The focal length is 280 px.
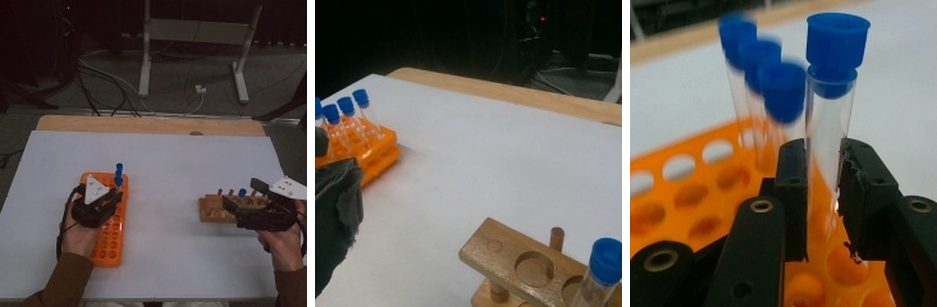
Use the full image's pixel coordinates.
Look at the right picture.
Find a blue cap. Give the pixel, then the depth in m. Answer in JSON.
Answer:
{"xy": [836, 46], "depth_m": 0.061}

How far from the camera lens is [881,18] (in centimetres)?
38.7

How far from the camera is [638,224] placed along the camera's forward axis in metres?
0.138

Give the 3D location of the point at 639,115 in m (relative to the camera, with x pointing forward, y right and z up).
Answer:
(0.259, -0.131, 0.034)

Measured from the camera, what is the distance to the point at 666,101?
272 mm

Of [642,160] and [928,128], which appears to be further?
[928,128]

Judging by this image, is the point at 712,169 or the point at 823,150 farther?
the point at 712,169

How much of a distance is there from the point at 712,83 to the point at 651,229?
0.628 feet

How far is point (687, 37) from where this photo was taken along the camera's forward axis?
39.9 cm

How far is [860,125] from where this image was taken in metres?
0.242

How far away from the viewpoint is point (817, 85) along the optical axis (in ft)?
0.226

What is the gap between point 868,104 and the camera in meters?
0.262

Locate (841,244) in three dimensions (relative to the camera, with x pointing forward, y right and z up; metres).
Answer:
(0.117, 0.025, -0.039)

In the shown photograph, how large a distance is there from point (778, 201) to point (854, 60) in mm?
40

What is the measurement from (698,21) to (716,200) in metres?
1.957

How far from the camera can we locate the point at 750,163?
0.511 feet

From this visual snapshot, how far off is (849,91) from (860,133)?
6.82 inches

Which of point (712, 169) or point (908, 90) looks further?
point (908, 90)
